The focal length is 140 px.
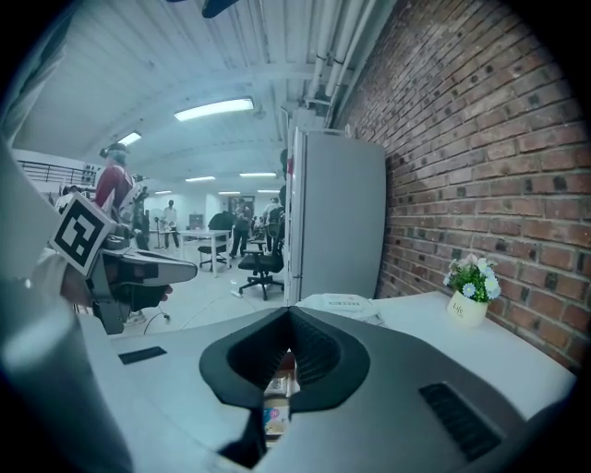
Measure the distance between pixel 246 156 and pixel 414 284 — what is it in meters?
3.924

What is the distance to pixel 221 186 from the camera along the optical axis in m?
3.335

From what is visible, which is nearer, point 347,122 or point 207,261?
point 347,122

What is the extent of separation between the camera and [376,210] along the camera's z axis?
72.6 cm

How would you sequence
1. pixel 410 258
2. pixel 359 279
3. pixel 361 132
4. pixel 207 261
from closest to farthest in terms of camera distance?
1. pixel 410 258
2. pixel 359 279
3. pixel 361 132
4. pixel 207 261

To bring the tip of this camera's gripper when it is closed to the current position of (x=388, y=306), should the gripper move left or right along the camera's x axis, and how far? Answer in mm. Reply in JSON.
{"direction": "right", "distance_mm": 301}

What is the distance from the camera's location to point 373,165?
696 mm

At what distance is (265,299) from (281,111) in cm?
267.4

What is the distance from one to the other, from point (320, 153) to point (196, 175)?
13.275 ft

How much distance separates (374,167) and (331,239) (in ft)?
1.626

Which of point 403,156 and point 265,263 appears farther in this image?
point 265,263

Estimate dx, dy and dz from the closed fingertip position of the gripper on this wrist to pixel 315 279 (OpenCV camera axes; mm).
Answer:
(125, 186, 654)

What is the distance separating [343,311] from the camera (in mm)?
283

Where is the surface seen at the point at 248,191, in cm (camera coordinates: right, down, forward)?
(-117.6, -117.4, 342.0)

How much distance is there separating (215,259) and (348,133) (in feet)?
8.082

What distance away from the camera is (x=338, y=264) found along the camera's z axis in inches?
29.71

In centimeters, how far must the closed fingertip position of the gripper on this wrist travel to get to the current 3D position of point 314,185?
68.8

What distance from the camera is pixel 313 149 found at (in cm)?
67.8

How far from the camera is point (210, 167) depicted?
322.1 cm

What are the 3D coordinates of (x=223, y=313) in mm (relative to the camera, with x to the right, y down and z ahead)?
(-744, 811, 1276)

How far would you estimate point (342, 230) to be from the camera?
73.3 cm

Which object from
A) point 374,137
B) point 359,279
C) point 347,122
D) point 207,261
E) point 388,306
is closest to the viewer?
point 388,306

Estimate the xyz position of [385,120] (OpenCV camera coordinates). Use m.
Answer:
(0.628, -0.802, 0.689)

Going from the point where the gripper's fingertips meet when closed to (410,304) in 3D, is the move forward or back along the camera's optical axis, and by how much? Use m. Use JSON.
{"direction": "forward", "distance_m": 0.247}

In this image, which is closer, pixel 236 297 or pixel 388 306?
pixel 388 306

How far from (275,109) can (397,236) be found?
2495 millimetres

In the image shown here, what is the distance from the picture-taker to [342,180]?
70.2 cm
